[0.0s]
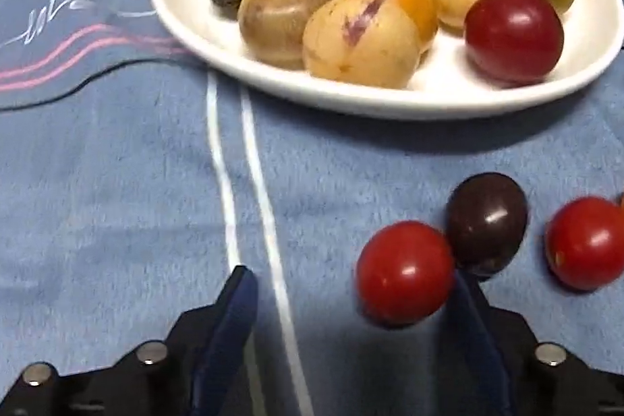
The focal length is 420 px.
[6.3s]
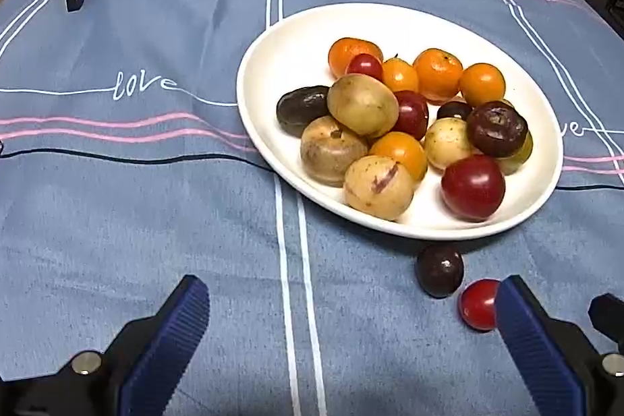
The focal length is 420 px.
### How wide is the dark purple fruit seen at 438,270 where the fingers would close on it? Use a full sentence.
To grasp the dark purple fruit seen at 438,270, the gripper must open about 2.9 cm.

